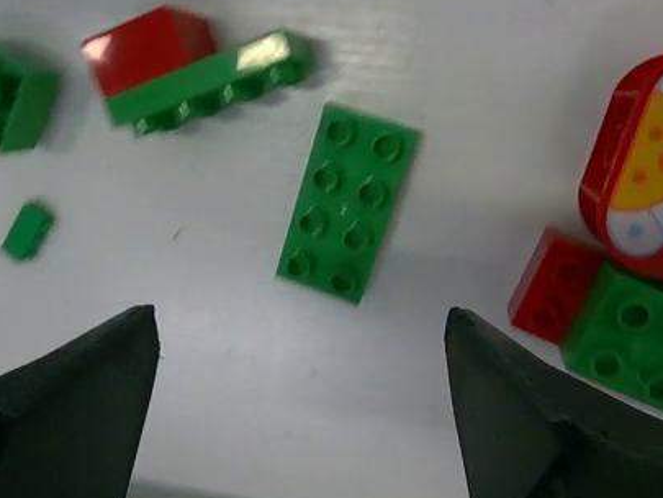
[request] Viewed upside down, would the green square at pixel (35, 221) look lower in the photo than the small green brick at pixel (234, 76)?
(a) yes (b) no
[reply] (b) no
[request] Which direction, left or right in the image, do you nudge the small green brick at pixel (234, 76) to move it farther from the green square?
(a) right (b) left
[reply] (a) right
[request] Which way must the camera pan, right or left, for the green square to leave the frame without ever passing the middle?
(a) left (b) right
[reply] (b) right
